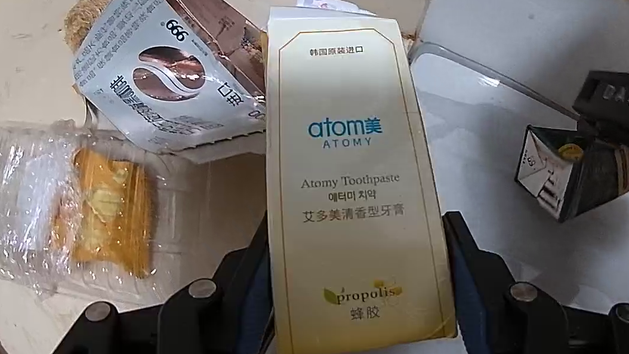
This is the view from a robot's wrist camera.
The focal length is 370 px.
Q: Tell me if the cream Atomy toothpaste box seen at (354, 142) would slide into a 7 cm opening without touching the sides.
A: Yep.
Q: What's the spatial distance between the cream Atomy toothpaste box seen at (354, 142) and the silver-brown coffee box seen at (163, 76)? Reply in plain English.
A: Taking depth into account, the cream Atomy toothpaste box seen at (354, 142) and the silver-brown coffee box seen at (163, 76) are 14.4 cm apart.
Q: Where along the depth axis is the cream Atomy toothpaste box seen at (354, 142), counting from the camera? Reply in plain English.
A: The distance between the lens and the cream Atomy toothpaste box seen at (354, 142) is 11.1 cm.
